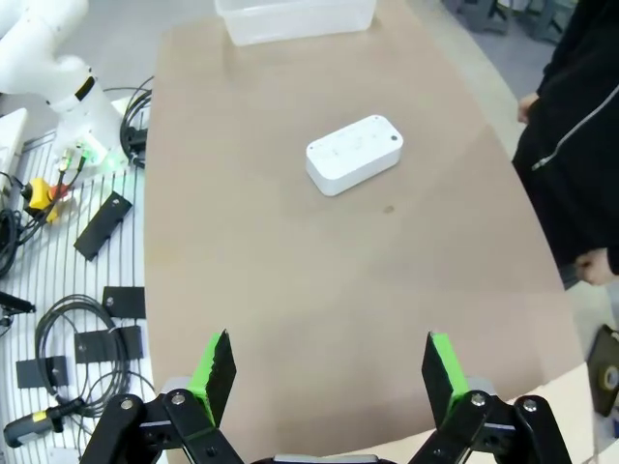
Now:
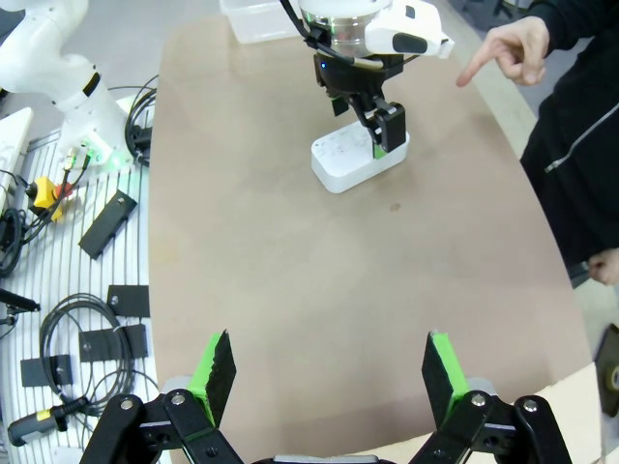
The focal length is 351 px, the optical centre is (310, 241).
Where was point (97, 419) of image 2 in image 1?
[94, 419]
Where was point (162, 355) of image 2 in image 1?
[158, 356]
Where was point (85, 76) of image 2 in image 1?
[79, 80]
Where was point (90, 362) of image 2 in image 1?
[85, 364]
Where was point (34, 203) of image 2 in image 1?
[29, 204]
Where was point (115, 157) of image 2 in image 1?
[110, 158]
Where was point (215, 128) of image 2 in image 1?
[210, 130]
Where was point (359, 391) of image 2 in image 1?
[354, 390]
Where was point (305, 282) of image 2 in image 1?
[300, 284]
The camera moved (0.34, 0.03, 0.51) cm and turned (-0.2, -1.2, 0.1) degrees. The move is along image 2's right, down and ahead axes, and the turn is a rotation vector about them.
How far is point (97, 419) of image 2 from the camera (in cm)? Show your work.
Match in image 1: (94, 419)
Lens distortion: too large to triangulate
Depth ≈ 49.8 cm
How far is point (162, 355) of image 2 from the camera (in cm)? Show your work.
Match in image 1: (158, 356)
Lens distortion: too large to triangulate
Depth ≈ 41.2 cm
